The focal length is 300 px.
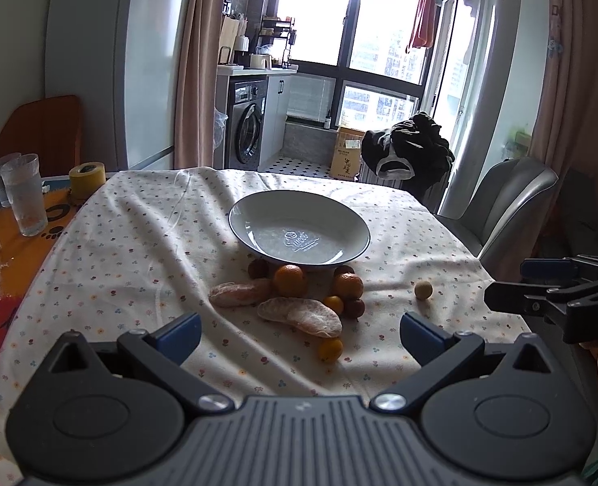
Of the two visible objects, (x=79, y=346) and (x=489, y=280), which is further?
(x=489, y=280)

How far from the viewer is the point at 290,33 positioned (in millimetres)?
2303

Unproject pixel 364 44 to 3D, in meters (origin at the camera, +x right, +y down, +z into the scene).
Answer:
(0.595, -1.818, 2.296)

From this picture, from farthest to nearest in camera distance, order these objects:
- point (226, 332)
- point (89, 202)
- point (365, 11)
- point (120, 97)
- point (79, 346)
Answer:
point (365, 11) > point (120, 97) > point (89, 202) > point (226, 332) > point (79, 346)

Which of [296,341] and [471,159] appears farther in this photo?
[471,159]

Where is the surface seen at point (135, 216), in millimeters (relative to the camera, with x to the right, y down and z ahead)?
(-266, -44, 439)

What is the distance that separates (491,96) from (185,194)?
1.328 m

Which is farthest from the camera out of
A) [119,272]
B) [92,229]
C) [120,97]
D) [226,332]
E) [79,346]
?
[120,97]

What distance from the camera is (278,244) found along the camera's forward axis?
1.425 feet

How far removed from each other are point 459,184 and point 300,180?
1030mm

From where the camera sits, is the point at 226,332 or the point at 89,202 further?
the point at 89,202

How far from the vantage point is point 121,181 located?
1.759 feet

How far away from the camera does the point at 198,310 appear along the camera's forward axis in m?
0.310

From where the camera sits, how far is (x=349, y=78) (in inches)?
98.45

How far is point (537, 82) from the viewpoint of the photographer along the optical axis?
91.8cm

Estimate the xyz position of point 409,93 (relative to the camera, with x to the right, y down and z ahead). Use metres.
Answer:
(1.020, -1.380, 2.414)

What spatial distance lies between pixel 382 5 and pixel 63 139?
2.675 meters

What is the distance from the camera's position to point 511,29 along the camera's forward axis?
83.5cm

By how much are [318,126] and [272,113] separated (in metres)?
0.620

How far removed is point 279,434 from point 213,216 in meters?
0.455

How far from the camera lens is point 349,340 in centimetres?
31.3

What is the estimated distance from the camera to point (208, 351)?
0.273 meters

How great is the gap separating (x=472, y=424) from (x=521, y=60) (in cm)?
156.8
